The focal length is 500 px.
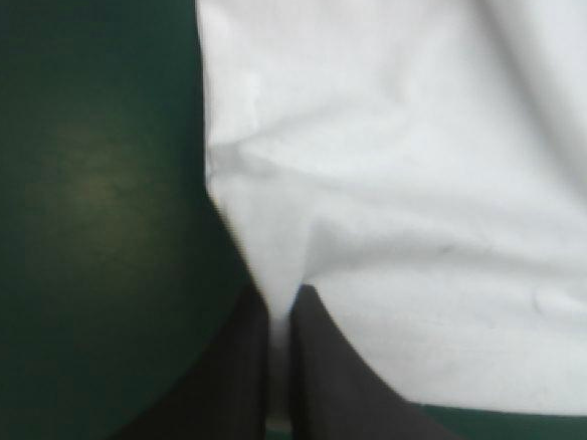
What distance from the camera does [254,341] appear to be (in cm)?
9.0

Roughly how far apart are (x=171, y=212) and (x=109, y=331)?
4.7cm

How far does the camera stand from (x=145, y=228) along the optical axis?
155mm

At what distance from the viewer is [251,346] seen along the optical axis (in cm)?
8.9

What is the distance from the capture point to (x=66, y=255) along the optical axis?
0.520ft

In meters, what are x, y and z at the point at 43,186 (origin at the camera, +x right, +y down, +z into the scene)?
(-0.077, -0.010, 0.152)

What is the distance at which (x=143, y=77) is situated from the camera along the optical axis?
0.14 meters

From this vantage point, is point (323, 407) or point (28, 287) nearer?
point (323, 407)

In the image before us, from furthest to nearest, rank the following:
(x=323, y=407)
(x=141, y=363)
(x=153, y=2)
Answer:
1. (x=141, y=363)
2. (x=153, y=2)
3. (x=323, y=407)

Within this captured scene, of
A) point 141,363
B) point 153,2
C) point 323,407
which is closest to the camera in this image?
point 323,407

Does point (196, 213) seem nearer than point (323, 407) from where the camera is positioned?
No

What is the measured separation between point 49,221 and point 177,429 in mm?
113

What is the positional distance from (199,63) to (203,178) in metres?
0.03

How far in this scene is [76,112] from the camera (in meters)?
0.14

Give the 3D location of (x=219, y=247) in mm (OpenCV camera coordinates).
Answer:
(-23, 9, 157)

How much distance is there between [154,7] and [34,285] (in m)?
0.10

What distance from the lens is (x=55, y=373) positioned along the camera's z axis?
171mm

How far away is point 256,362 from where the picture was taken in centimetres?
8.5

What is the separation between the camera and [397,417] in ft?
0.23

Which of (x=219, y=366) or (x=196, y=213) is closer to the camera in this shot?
(x=219, y=366)

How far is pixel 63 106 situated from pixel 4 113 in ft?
0.06

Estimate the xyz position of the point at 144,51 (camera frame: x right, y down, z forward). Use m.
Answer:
(-0.042, -0.048, 0.138)

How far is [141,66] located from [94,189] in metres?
0.04
